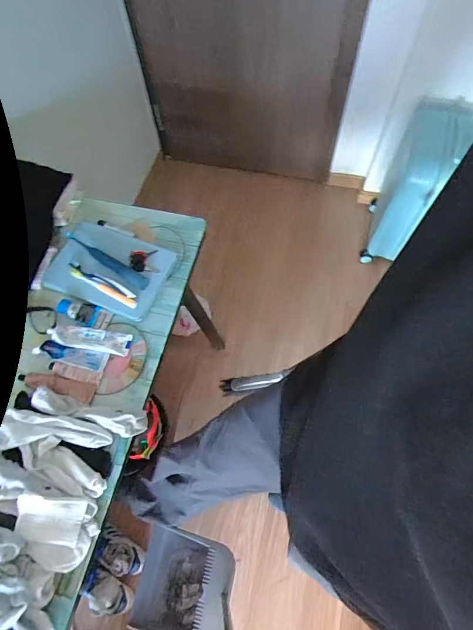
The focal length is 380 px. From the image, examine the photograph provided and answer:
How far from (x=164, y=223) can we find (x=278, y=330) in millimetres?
1315

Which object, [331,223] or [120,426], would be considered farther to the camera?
[331,223]

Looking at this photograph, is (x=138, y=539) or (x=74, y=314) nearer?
(x=74, y=314)

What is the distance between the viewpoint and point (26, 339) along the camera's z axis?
828 millimetres

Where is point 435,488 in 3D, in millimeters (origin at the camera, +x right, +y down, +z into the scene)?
(135, 118, 258)

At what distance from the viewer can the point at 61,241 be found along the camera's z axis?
3.106 feet

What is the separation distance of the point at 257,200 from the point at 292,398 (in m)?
1.64

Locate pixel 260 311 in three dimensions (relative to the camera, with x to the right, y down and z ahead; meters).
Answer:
(0.136, -0.018, 2.138)

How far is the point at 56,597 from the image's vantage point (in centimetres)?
64.1

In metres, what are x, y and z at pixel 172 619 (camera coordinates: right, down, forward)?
(-0.170, 0.805, 1.011)

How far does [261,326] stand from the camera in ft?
7.04

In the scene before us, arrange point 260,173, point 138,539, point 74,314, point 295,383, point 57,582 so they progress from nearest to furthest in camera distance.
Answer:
1. point 295,383
2. point 57,582
3. point 74,314
4. point 138,539
5. point 260,173

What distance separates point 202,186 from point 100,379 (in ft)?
4.90

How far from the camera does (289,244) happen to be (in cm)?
205.1

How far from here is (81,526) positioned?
2.175 feet

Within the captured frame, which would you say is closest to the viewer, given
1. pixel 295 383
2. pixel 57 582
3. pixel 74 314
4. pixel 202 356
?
pixel 295 383

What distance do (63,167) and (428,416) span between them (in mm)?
2436

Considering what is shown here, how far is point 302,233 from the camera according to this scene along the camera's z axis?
6.679 ft

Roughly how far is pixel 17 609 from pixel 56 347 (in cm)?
44.8

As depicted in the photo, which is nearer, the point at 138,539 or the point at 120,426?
the point at 120,426

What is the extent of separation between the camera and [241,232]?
202.3 centimetres

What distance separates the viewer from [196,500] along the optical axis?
0.93 metres

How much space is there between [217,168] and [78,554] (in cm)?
185.4
